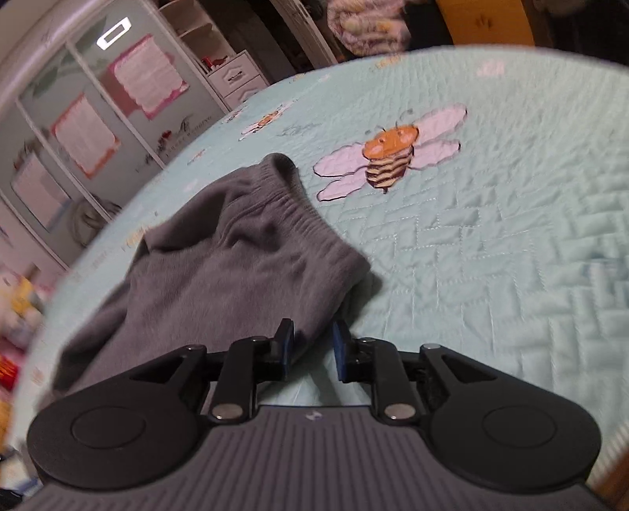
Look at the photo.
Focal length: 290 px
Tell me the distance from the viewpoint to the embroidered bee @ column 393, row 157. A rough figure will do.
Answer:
About 27 centimetres.
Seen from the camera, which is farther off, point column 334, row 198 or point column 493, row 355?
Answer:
Point column 334, row 198.
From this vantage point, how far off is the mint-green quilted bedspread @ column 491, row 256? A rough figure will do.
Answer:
About 15 centimetres.
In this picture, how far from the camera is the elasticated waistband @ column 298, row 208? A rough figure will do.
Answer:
About 23 centimetres.
